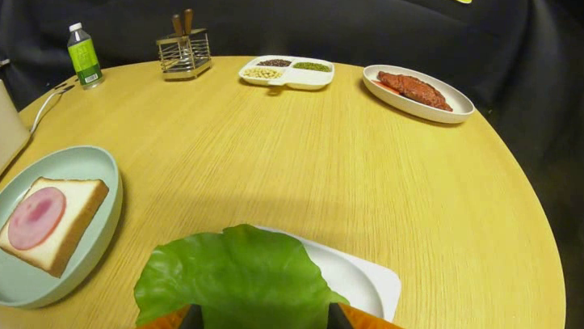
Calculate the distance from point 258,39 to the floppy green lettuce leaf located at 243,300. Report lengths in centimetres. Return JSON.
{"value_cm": 65.3}
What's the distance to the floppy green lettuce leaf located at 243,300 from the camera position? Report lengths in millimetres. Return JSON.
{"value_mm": 126}
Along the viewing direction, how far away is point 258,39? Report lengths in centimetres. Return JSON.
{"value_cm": 59.5}
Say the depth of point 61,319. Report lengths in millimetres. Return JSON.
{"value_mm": 107}
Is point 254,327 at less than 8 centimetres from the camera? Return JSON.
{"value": false}
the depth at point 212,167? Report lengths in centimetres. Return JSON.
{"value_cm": 25.4}
